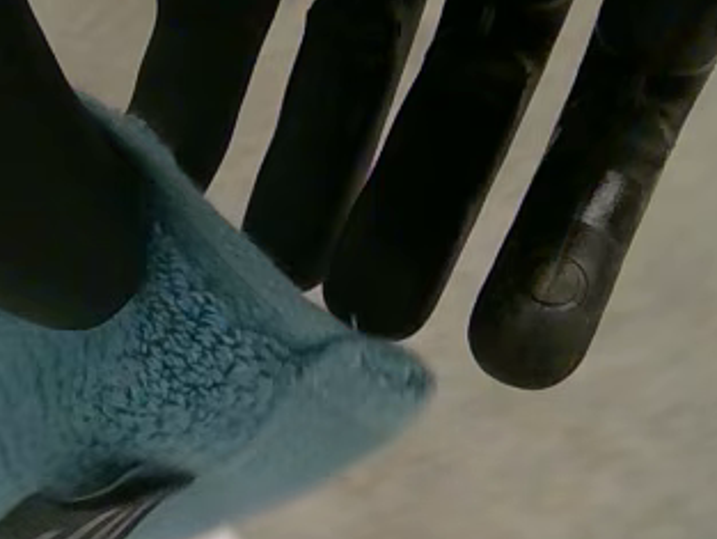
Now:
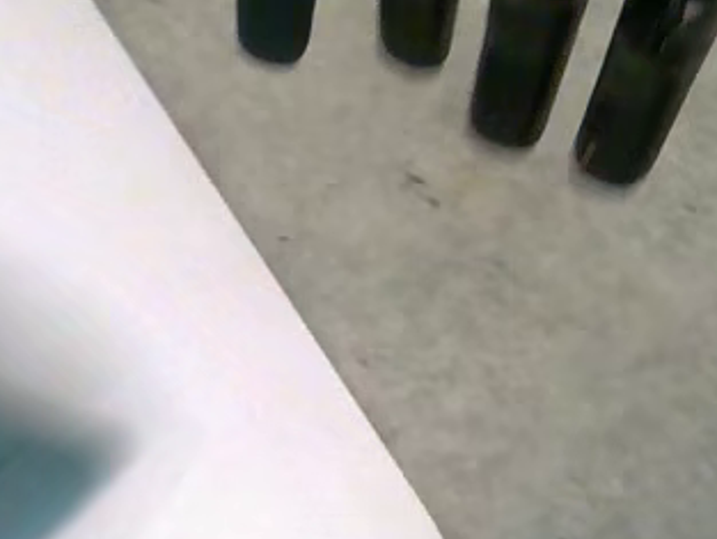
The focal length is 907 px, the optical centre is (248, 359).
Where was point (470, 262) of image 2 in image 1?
[391, 533]
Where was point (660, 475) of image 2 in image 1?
out of view
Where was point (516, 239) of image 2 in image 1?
[419, 513]
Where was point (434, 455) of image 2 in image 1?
out of view
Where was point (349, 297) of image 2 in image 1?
out of view
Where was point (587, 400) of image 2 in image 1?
out of view
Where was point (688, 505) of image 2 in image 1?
out of view
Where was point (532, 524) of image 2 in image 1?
out of view
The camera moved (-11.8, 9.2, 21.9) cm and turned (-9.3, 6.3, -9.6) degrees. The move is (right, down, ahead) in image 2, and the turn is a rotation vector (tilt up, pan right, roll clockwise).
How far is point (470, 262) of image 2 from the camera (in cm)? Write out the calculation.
Match in image 1: (391, 533)
Lens distortion: small
Corrected for the turn = (391, 533) rotated by (9.3, -6.3, 9.6) degrees = (271, 396)
Parallax in x = 271 - 470 = -199 px
Pixels from centre = 271 - 248 = 23 px
Depth = (focal length * move right - pixels from centre * move ahead) / parallax = (907 * (-11.8) - 23 * 21.9) / (-199) = (-10702.6 - 503.7) / (-199) = -11206.3 / (-199) = 56.3 cm
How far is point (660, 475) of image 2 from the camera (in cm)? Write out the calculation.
Match in image 1: out of view, so can't triangulate
Depth ≈ 57.1 cm
